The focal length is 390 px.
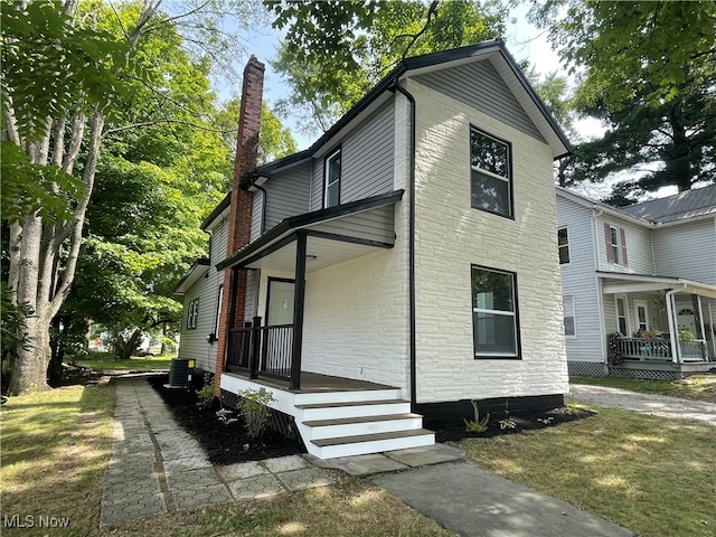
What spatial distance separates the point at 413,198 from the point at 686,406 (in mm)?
8687

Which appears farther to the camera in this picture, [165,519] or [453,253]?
[453,253]

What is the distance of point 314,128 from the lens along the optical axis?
2370cm

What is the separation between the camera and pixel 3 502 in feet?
11.5

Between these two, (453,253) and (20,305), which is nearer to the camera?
(20,305)

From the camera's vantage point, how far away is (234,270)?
8.98 m

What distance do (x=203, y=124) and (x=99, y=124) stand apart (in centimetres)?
571

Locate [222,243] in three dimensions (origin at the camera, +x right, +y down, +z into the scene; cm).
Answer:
(-435, -80, 1251)

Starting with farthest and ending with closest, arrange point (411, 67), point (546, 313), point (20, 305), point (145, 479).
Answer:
point (546, 313) > point (411, 67) > point (145, 479) > point (20, 305)

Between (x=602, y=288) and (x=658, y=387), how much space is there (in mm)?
4199

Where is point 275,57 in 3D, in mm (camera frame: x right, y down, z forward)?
(-3984, -10217, 18953)

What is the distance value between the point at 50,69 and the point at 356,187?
707 centimetres

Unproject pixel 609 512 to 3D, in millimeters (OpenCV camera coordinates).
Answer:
(2316, 2254, 3607)

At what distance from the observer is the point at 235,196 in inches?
389

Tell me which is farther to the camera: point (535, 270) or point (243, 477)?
point (535, 270)

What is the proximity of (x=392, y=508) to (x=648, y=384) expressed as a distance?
12986 millimetres

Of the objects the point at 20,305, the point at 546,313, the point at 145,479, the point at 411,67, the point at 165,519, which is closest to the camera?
the point at 20,305

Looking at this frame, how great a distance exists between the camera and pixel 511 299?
26.3 ft

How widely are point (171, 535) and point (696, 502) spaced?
4.87m

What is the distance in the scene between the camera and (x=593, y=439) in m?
6.14

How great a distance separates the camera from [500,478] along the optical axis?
4359 millimetres

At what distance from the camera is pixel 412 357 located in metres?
6.27

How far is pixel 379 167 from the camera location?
7.79 m
